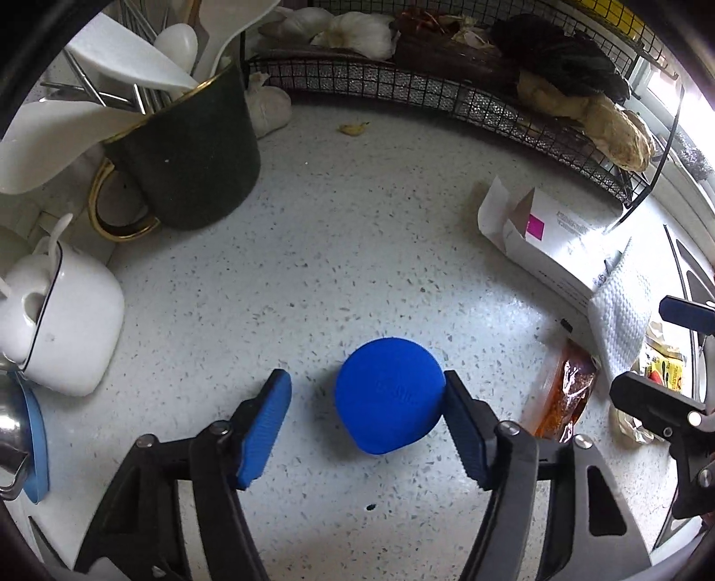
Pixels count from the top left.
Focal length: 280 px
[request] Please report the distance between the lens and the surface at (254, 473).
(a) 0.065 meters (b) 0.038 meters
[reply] (a) 0.065 meters
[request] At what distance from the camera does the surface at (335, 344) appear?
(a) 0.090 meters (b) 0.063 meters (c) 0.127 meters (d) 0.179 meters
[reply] (c) 0.127 meters
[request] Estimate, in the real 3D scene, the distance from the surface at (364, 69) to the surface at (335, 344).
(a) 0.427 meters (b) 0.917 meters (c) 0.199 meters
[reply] (c) 0.199 meters
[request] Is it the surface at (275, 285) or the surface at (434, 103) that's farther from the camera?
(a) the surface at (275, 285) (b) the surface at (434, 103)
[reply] (b) the surface at (434, 103)
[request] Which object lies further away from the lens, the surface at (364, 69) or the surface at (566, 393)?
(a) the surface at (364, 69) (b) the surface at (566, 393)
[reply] (a) the surface at (364, 69)
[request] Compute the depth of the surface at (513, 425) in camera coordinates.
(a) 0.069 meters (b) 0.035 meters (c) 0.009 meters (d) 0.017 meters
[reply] (a) 0.069 meters
